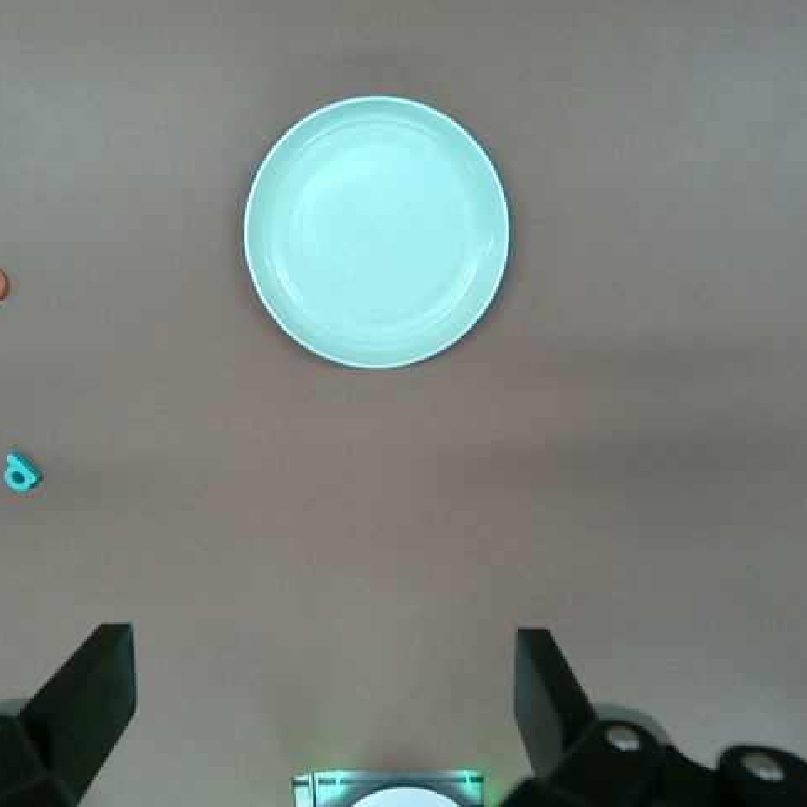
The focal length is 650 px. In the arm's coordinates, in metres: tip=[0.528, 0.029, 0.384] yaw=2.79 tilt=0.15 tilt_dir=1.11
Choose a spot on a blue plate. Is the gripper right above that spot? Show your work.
Blue plate: pixel (375, 227)
Going straight down, the gripper lands at: (363, 360)
Error right in the picture: about 0.012 m
Error up in the picture: about 0.102 m
Picture right, in the arm's axes = (cos(yaw), sin(yaw)) = (cos(2.79), sin(2.79)) = (-0.939, 0.344)
Picture up, in the arm's axes = (-sin(yaw), cos(yaw)) = (-0.344, -0.939)
Move = error right * picture right + error up * picture up = 0.012 * (-0.939, 0.344) + 0.102 * (-0.344, -0.939) = (-0.046, -0.092) m
Goal = tip + move = (0.528, 0.029) + (-0.046, -0.092) = (0.482, -0.063) m
Distance to move = sqrt((-0.046)^2 + (-0.092)^2) = 0.103 m
Lined up (within 0.02 m)? 0.103 >= 0.02, so no
